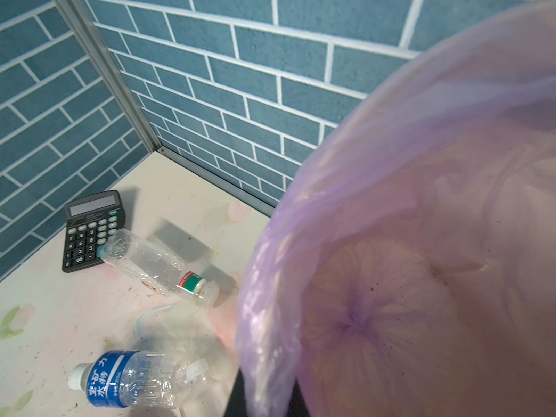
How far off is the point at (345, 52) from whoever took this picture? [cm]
The camera is 22.7 cm from the point at (345, 52).
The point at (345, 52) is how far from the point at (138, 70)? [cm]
43.3 cm
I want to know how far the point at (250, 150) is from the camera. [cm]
Depth: 42.6 cm.
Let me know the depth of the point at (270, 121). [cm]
Approximately 34.5 cm.
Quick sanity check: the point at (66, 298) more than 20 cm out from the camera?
yes
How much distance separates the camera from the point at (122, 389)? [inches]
10.9 in from the camera.
